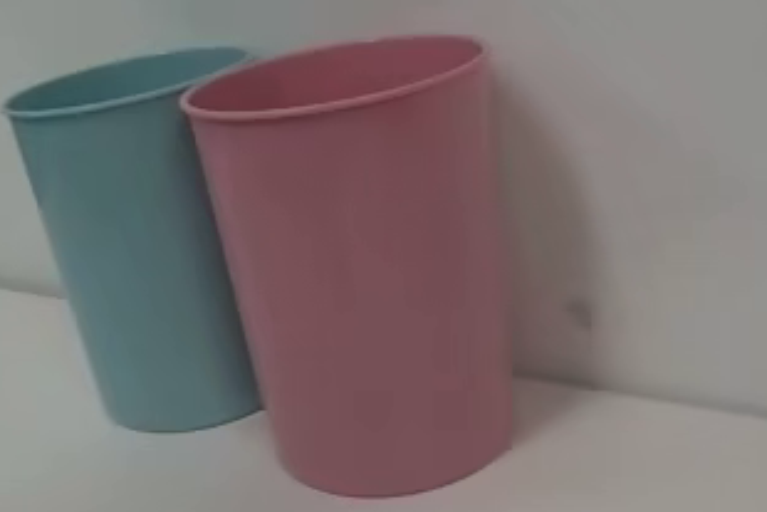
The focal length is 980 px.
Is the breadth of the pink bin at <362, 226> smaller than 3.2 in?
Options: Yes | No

No

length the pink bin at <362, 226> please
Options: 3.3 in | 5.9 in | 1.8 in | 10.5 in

10.5 in

